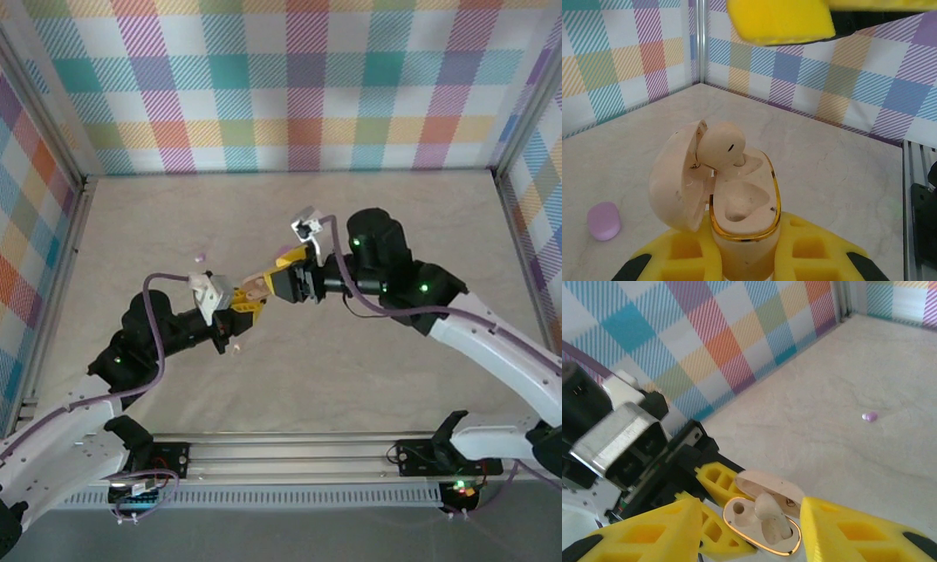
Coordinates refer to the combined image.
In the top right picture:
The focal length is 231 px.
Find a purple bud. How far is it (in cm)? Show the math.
Pixel: (603, 220)
Edge pixels: (599, 203), (607, 240)
Apparent span = sqrt((607 - 599)^2 + (240 - 203)^2) = 38 px
True span ≈ 6.0 cm
Depth = focal length * true span / apparent span = 231 * 6.0 / 38 = 36.5 cm
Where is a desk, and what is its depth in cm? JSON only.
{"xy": [843, 169], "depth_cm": 52.7}
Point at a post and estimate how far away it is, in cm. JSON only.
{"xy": [701, 41], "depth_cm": 83.7}
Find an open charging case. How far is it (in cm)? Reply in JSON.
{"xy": [749, 202], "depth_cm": 7.3}
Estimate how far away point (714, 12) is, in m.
0.79
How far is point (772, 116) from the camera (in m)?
0.72
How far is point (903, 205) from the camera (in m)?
0.45
